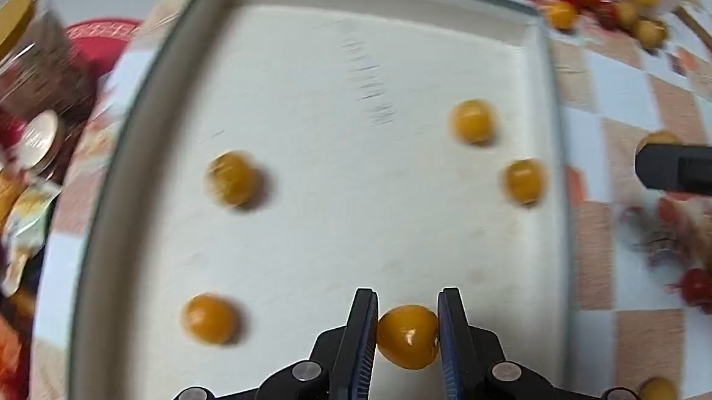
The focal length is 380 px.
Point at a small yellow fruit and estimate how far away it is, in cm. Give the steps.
Pixel: (473, 126)
Endpoints: (469, 100), (475, 143)
Apparent size = √((475 - 469)² + (143 - 100)²) = 43 px
Actual size ≈ 2.2 cm
Distance from the camera = focal length · actual size / apparent size = 380 · 2.2 / 43 = 19.4 cm
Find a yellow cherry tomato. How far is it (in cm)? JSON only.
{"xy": [405, 329], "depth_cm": 11.1}
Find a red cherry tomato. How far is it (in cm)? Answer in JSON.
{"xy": [697, 280], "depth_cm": 18.1}
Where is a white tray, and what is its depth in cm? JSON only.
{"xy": [335, 77], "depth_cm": 19.5}
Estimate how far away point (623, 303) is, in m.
0.185
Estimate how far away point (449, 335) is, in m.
0.094
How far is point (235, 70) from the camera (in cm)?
18.8
